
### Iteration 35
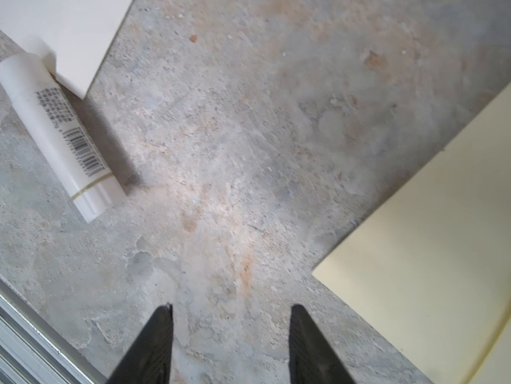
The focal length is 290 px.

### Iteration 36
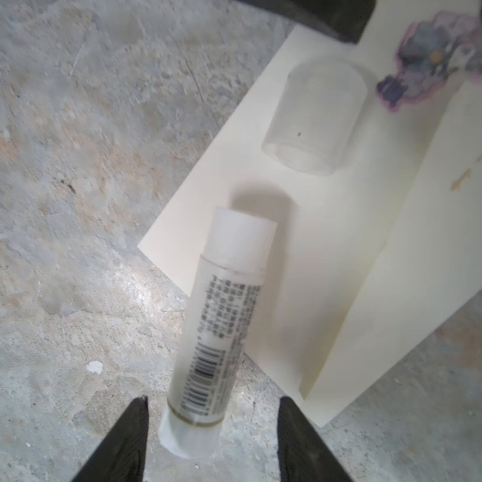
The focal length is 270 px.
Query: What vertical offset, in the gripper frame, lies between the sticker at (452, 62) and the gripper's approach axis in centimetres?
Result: That's 10.2 centimeters up, gripper frame.
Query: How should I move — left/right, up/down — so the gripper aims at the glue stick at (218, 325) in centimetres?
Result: Slide 0.5 centimeters right and 2.8 centimeters up.
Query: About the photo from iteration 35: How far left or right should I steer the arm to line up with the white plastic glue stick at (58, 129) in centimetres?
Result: Just about 8.5 centimeters left.
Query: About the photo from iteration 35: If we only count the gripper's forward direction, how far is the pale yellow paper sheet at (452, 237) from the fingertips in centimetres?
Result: 4.5 centimeters along the approach axis.
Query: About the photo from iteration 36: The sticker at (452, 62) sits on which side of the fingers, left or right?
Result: The sticker at (452, 62)? right.
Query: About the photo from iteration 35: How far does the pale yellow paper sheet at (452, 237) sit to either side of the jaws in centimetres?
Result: 11.1 centimeters right to line up with the pale yellow paper sheet at (452, 237).
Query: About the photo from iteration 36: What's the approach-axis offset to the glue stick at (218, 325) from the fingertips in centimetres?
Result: 1.0 centimeters ahead.
